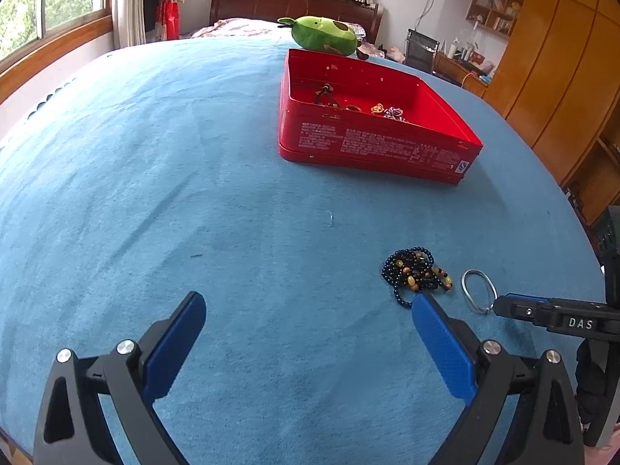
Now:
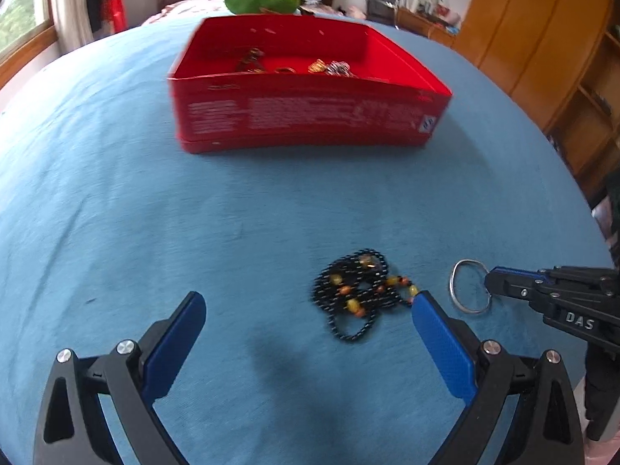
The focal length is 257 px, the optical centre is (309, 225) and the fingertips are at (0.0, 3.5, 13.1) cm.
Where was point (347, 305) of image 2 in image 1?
[407, 281]
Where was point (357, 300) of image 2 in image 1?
[414, 278]
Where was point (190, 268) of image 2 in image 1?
[295, 241]
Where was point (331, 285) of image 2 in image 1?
[396, 266]
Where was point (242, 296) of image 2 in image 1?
[335, 266]
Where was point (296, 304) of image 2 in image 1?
[371, 277]
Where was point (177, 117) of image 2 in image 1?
[286, 131]
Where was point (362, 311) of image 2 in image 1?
[416, 286]
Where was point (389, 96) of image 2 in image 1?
[439, 144]
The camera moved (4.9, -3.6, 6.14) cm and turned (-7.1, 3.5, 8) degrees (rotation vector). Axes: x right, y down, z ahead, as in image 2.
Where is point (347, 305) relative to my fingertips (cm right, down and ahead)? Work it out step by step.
Same point in image 1: (407, 281)
Lens distortion: small
Without the rotation = (407, 281) rotated by (7.1, -3.5, -8) degrees = (392, 235)
Parallax in y = 235 - 305 = -70 px
Pixels from centre = 235 - 225 = 10 px
Depth = (focal length * move down - pixels from centre * move ahead) / parallax = (257 * (-3.6) - 10 * 6.14) / (-70) = (-925.2 - 61.4) / (-70) = -986.6 / (-70) = 14.1 cm
Right of the camera ~ 2.2 cm
Down from the camera ~ 4.6 cm
From the fingertips = (right, down, depth) - fingertips = (2.2, 4.6, 14.1) - (0.0, 3.5, 13.1) = (2.2, 1.1, 1.0) cm
Between the fingers? maybe
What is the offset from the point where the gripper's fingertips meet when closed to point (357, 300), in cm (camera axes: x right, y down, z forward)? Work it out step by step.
Same point in image 1: (414, 278)
Lens distortion: small
Without the rotation = (414, 278) rotated by (7.1, -3.5, -8) degrees = (399, 231)
Parallax in y = 231 - 300 = -69 px
Pixels from centre = 231 - 225 = 6 px
Depth = (focal length * move down - pixels from centre * move ahead) / parallax = (257 * (-3.6) - 6 * 6.14) / (-69) = (-925.2 - 36.84) / (-69) = -962.04 / (-69) = 13.9 cm
Right of the camera ~ 2.7 cm
Down from the camera ~ 4.3 cm
From the fingertips = (right, down, depth) - fingertips = (2.7, 4.3, 13.9) - (0.0, 3.5, 13.1) = (2.7, 0.8, 0.8) cm
Between the fingers? maybe
